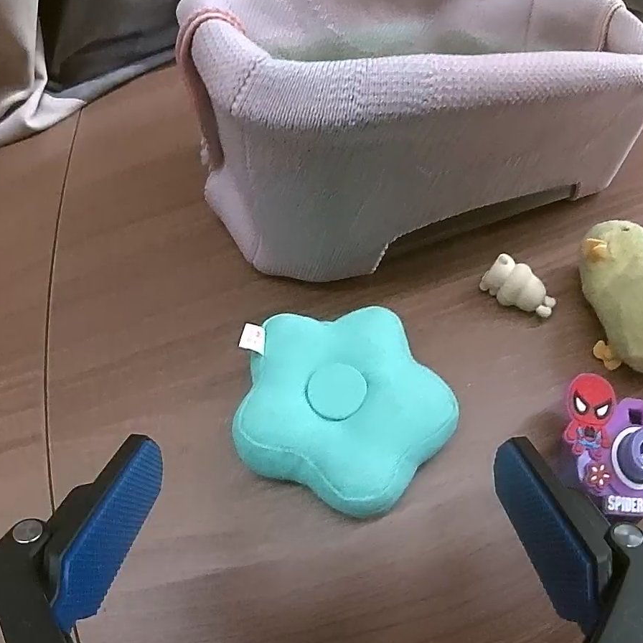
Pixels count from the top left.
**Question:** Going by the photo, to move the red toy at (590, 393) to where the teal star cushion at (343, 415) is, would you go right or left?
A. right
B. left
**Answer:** B. left

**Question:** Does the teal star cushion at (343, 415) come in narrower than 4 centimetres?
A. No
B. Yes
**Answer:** A. No

